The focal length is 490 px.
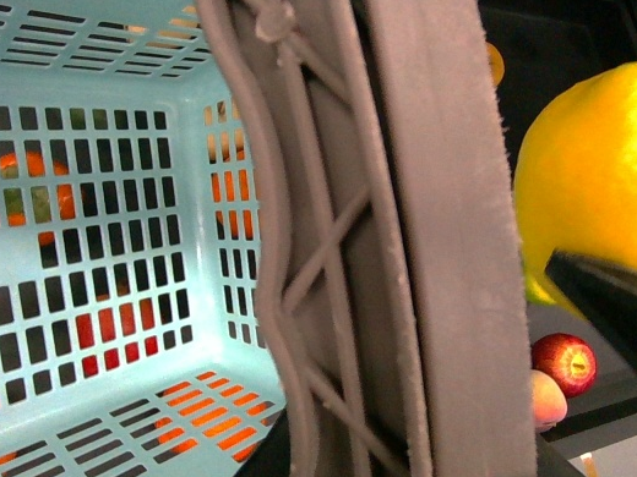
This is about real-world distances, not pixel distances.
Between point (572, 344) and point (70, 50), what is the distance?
60.2 centimetres

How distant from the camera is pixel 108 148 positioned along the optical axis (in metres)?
0.327

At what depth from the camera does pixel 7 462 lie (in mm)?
273

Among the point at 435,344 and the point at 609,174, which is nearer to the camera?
the point at 435,344

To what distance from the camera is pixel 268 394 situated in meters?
0.314

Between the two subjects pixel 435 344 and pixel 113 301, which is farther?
pixel 113 301

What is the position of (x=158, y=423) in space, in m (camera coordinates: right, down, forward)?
(-0.095, 0.110, 0.296)

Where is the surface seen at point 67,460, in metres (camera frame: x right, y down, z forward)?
(-0.135, 0.119, 0.269)

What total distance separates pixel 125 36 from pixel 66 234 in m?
0.133

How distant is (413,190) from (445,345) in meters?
0.022

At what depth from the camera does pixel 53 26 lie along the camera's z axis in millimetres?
224

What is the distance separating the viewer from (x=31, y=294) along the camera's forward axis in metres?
0.299

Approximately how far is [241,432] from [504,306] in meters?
0.242

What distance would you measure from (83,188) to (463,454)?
30.3 cm

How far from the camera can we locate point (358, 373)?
0.073m

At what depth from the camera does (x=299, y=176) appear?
0.248 feet

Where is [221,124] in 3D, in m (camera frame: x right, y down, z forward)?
(-0.064, -0.075, 0.323)

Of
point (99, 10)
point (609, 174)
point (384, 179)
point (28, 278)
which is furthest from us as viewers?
point (28, 278)

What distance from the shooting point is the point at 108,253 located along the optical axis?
319 millimetres

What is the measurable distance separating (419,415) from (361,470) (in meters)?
0.013

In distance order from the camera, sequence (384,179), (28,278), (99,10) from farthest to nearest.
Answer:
(28,278) → (99,10) → (384,179)

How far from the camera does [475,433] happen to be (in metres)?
0.069

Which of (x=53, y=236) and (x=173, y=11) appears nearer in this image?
(x=173, y=11)
